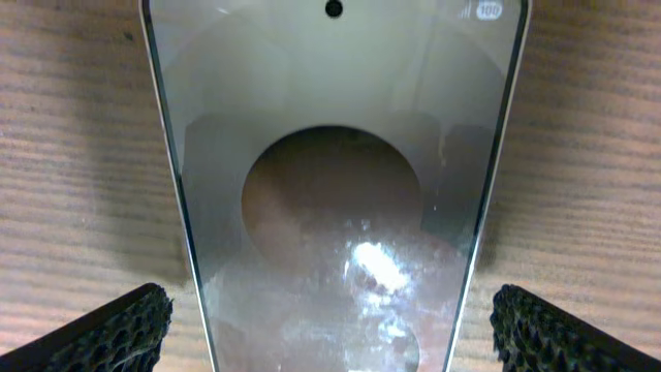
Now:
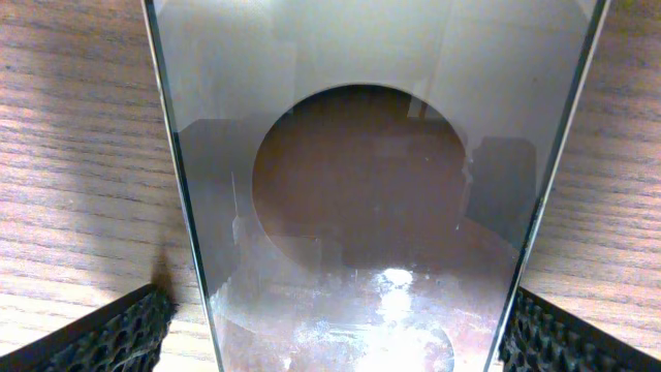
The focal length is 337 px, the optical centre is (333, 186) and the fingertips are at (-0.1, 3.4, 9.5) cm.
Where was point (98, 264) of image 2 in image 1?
[107, 274]
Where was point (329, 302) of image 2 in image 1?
[309, 304]
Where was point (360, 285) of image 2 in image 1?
[335, 289]
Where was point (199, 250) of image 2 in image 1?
[200, 261]
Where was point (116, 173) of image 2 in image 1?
[123, 196]
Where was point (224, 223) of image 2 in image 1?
[221, 238]
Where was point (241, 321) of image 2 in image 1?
[233, 323]
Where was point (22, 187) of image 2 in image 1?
[40, 209]
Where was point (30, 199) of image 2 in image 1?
[47, 220]
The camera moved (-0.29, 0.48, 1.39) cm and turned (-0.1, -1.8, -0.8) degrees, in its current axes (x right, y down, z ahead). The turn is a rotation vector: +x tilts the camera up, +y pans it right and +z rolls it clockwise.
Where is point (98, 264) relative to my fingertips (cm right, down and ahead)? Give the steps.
Match in image 1: (107, 274)
Lens distortion: small
With the camera's turn undone = (107, 274) rotated by (0.1, 1.8, 0.8) degrees = (121, 269)
Disparity in x = 121 - 98 = 23 px
Pixels from centre = 121 - 333 = -212 px
Depth = (focal length * move right - pixels from centre * move ahead) / disparity = (337 * (-0.29) - (-212) * 1.39) / 23 = (-97.73 - (-294.68)) / 23 = 196.95 / 23 = 8.6 cm
Right of the camera = (x - centre x) * depth / focal length = (98 - 333) * 8.6 / 337 = -6.0 cm
Down from the camera = (y - centre y) * depth / focal length = (264 - 186) * 8.6 / 337 = 2.0 cm
From the fingertips = (right, down, depth) - fingertips = (-6.0, 2.0, 8.6) - (-0.1, 3.4, 9.5) = (-5.9, -1.4, -0.9) cm
Between the fingers? no
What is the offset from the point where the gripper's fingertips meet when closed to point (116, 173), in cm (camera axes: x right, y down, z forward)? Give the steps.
Match in image 1: (123, 196)
Lens distortion: small
With the camera's turn undone = (123, 196) rotated by (0.1, 1.8, 0.8) degrees = (137, 192)
Disparity in x = 137 - 116 = 21 px
Pixels from centre = 137 - 333 = -196 px
Depth = (focal length * move right - pixels from centre * move ahead) / disparity = (337 * (-0.29) - (-196) * 1.39) / 21 = (-97.73 - (-272.44)) / 21 = 174.71 / 21 = 8.3 cm
Right of the camera = (x - centre x) * depth / focal length = (116 - 333) * 8.3 / 337 = -5.3 cm
Down from the camera = (y - centre y) * depth / focal length = (173 - 186) * 8.3 / 337 = -0.3 cm
From the fingertips = (right, down, depth) - fingertips = (-5.3, -0.3, 8.3) - (-0.1, 3.4, 9.5) = (-5.2, -3.7, -1.2) cm
Between the fingers? no
